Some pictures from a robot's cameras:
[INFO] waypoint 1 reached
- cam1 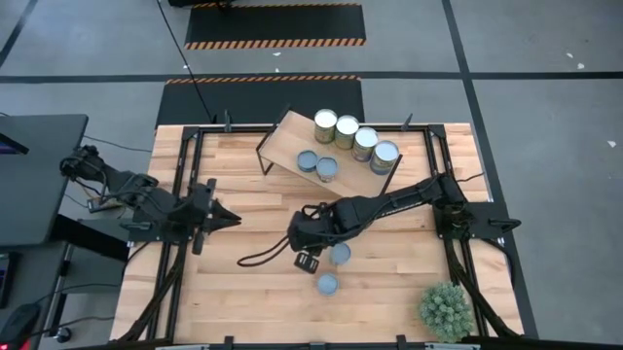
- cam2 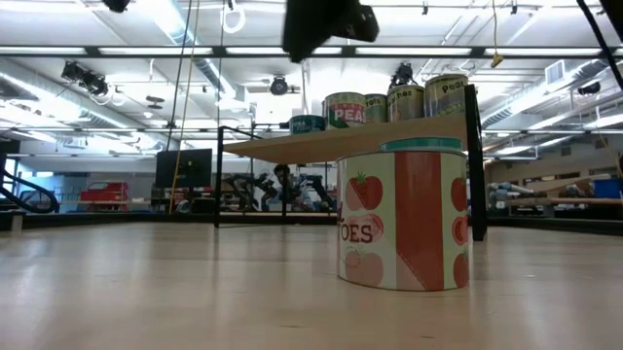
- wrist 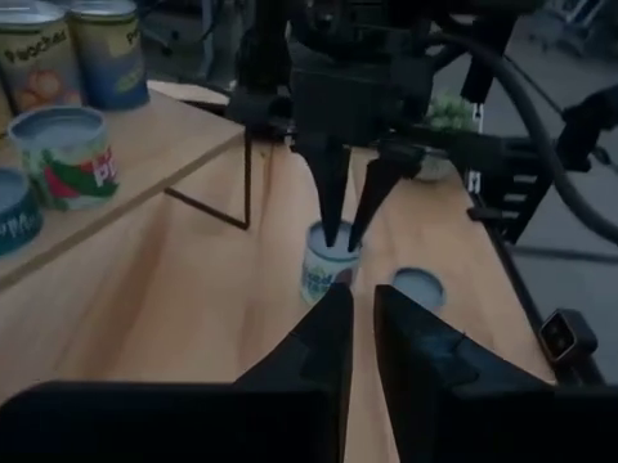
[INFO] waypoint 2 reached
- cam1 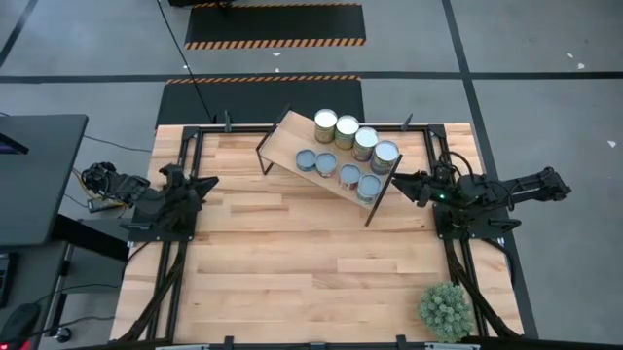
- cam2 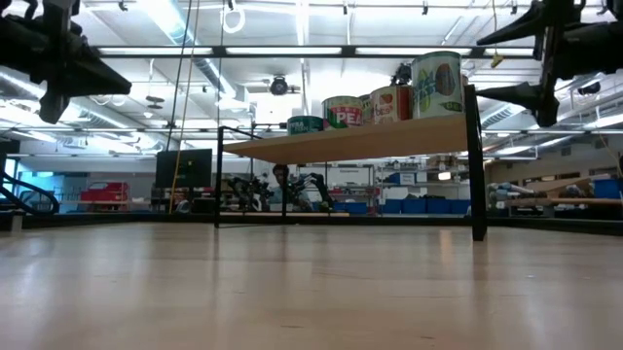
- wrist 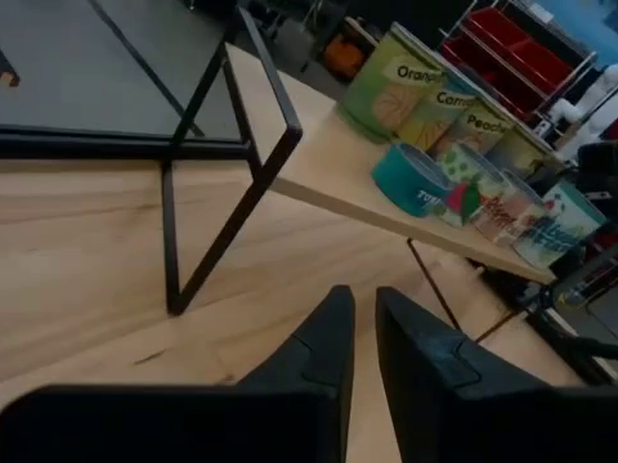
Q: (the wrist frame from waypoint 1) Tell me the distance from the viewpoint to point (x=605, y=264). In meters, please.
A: 1.902 m from the camera.
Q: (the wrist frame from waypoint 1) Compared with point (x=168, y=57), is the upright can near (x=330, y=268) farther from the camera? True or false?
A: False.
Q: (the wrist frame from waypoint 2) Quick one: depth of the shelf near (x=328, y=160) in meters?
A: I'd estimate 0.326 m.
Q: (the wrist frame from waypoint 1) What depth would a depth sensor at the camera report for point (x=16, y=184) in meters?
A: Roughly 0.303 m from the viewpoint.
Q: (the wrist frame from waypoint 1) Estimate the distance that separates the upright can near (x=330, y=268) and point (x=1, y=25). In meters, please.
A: I get 0.350 m.
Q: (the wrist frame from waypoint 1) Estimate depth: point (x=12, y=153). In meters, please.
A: Roughly 0.379 m.
